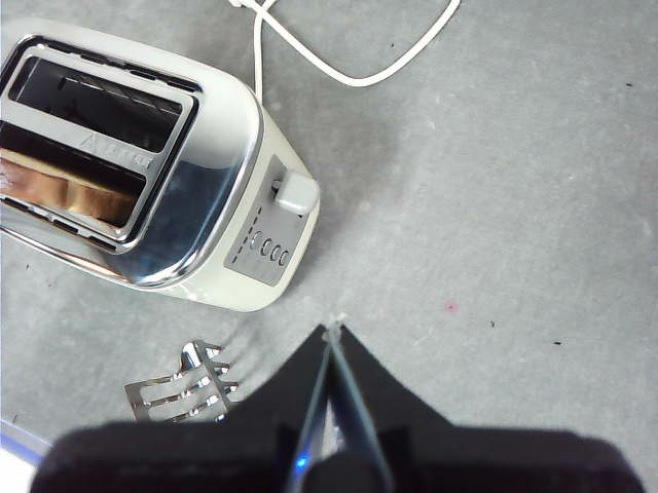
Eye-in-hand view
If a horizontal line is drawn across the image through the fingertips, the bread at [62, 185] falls above it.
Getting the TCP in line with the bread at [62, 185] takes 15.5 cm left and 0.9 cm up.
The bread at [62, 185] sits 26.3 cm from the camera.
